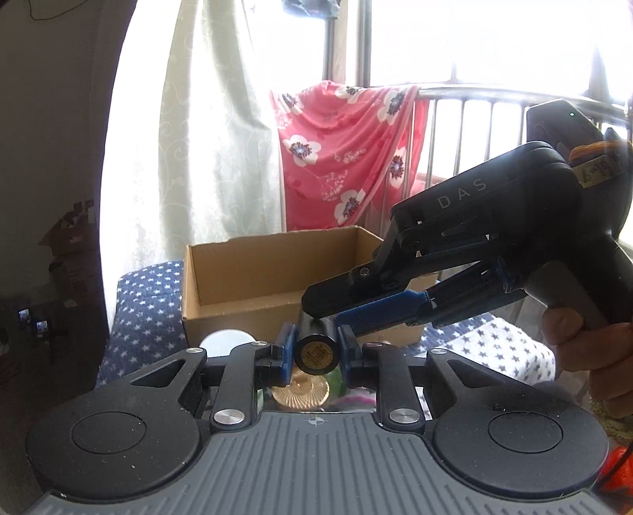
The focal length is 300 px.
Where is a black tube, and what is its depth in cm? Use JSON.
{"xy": [315, 351], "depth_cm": 12.1}
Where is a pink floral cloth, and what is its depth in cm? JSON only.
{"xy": [344, 159], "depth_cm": 144.6}
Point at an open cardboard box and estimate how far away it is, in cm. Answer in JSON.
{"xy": [253, 273], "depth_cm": 47.2}
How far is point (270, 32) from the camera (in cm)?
151.6
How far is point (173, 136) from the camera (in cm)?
83.7
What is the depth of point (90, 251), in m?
1.038
